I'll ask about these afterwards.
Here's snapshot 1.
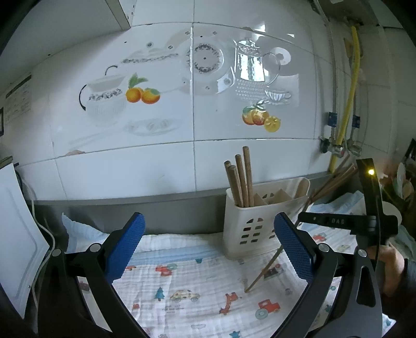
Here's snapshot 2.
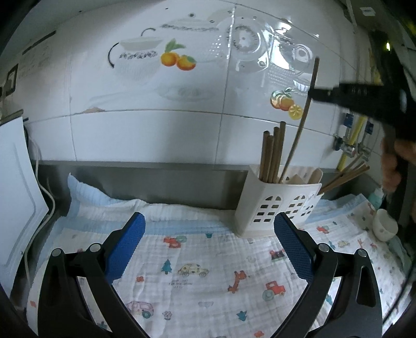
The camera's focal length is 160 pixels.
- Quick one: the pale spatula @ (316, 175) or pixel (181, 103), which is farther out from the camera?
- The pale spatula @ (316, 175)
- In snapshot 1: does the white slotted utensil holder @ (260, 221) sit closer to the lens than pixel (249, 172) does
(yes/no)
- No
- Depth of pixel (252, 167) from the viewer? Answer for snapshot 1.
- Around 357 mm
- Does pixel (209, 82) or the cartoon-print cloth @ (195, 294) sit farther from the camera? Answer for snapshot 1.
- Pixel (209, 82)
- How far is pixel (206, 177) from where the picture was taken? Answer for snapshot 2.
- Around 329 mm
